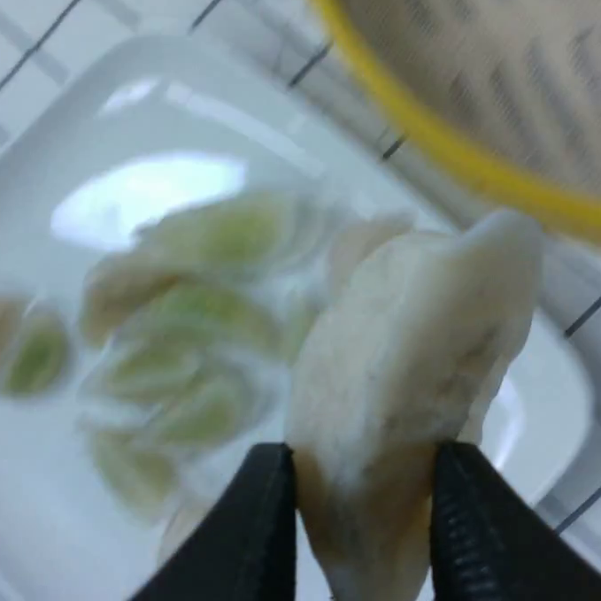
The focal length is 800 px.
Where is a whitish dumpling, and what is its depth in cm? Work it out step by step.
Location: (132, 276)
Edges: (99, 264), (137, 308)
Size in the image = √((137 - 99)² + (308 - 264)²) = 58 px
Physical size ≈ 2.3 cm
Depth = focal length × physical size / size in the image = 800 × 2.3 / 58 = 31.7 cm
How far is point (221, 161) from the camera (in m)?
0.299
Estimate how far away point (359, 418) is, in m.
0.111
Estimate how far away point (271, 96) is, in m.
0.295
